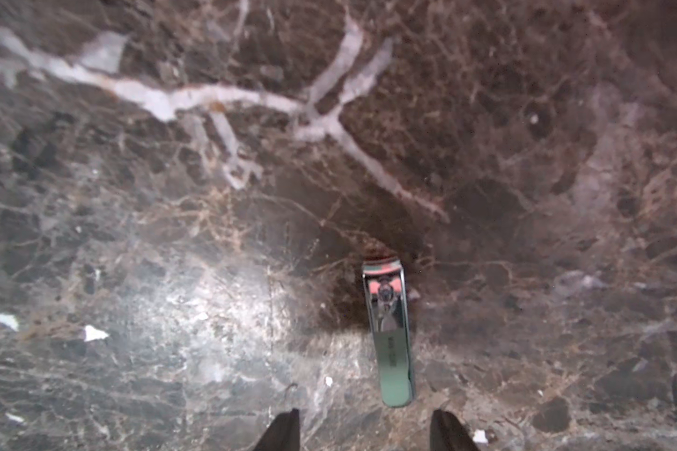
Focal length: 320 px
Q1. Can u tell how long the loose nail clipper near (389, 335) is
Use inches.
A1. 2.2 in

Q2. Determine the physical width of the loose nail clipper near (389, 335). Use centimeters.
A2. 1.3 cm

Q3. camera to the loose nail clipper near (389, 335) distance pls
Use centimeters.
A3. 11.0 cm

